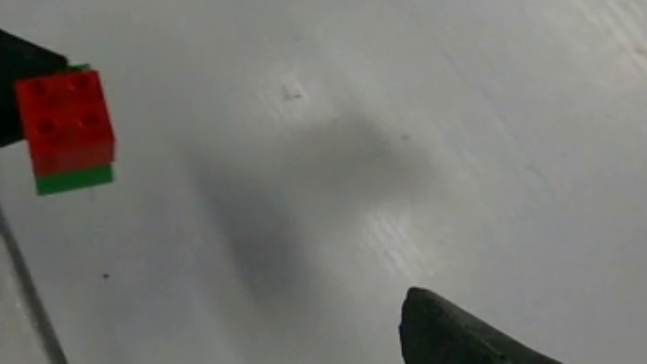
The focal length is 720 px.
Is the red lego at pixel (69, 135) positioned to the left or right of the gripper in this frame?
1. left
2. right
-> 1. left
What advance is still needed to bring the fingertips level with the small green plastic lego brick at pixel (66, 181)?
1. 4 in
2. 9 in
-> 1. 4 in
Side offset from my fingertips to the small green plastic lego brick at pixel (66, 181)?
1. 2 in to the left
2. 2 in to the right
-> 1. 2 in to the left
